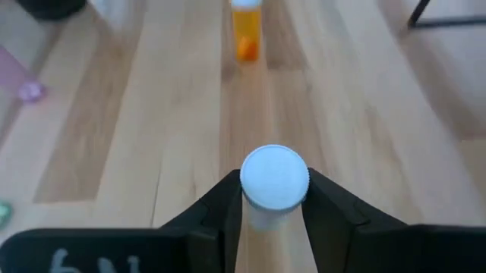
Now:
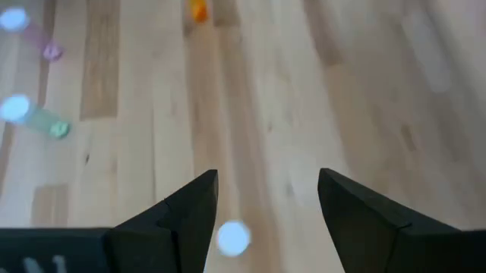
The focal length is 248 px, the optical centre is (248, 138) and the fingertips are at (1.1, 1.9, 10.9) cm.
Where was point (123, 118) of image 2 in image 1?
[105, 201]
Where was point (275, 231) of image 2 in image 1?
out of view
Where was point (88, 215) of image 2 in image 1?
out of view
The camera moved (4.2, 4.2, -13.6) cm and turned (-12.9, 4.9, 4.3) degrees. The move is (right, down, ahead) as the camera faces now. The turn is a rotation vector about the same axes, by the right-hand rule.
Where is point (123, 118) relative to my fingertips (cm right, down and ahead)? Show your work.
In image 1: (105, 201)
Lens distortion: small
Without the rotation = (105, 201) rotated by (12.9, -4.9, -4.3) degrees = (84, 157)
Shift in x = 84 - 123 = -39 px
Pixels from centre = 84 - 248 = -164 px
Depth = (focal length * move right - pixels from centre * move ahead) / shift = (248 * 4.2 - (-164) * (-13.6)) / (-39) = (1041.6 - 2230.4) / (-39) = -1188.8 / (-39) = 30.5 cm
Right of the camera = (x - centre x) * depth / focal length = (123 - 248) * 30.5 / 248 = -15.4 cm
Down from the camera = (y - centre y) * depth / focal length = (118 - 138) * 30.5 / 248 = -2.5 cm
From the fingertips = (right, down, depth) - fingertips = (-15.4, -2.5, 30.5) - (1.1, 1.9, 10.9) = (-16.5, -4.4, 19.6) cm
Between the fingers? no
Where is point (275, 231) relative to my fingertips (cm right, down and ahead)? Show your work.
In image 1: out of view, so can't triangulate
Estimated depth: about 25.2 cm
Right of the camera: about 2.7 cm
Down from the camera: about 9.6 cm
From the fingertips = (right, down, depth) - fingertips = (2.7, 9.6, 25.2) - (1.1, 1.9, 10.9) = (1.6, 7.7, 14.3) cm
Between the fingers? no
